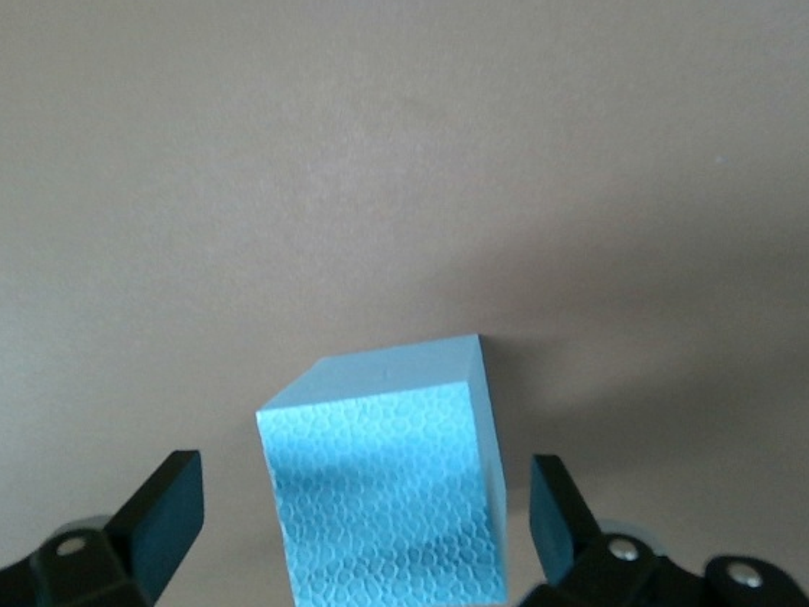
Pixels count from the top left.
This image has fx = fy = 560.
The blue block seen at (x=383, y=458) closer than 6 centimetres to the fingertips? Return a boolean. True
